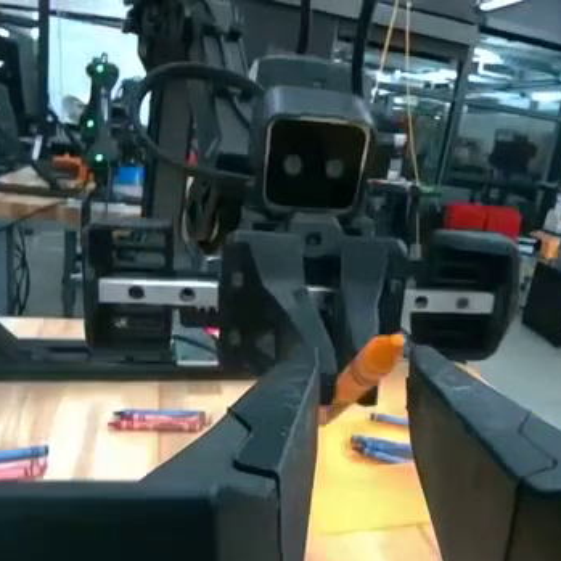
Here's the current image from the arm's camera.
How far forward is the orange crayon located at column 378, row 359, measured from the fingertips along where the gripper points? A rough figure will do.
2cm
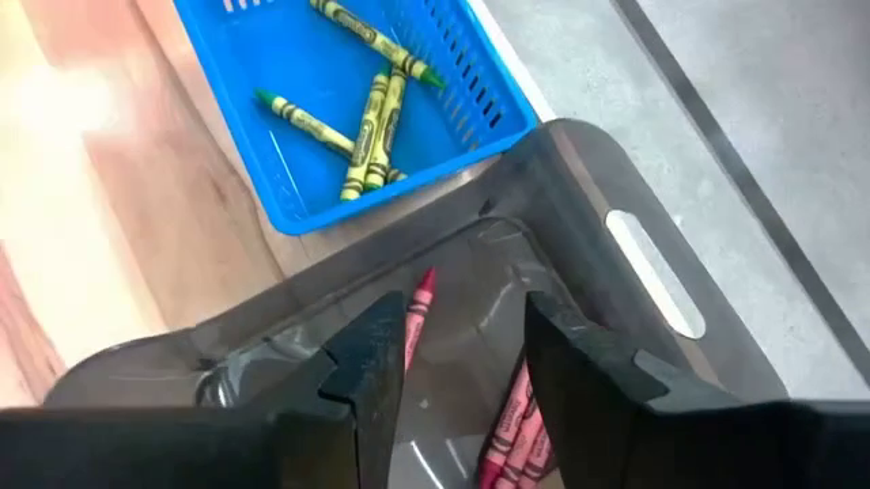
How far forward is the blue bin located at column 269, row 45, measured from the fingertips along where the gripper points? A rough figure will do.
16cm
